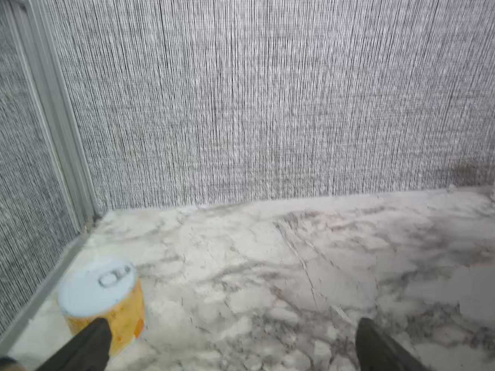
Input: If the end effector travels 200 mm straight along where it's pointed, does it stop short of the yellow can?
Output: no
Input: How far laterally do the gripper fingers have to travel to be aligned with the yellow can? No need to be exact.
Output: 118 mm to the left, more or less.
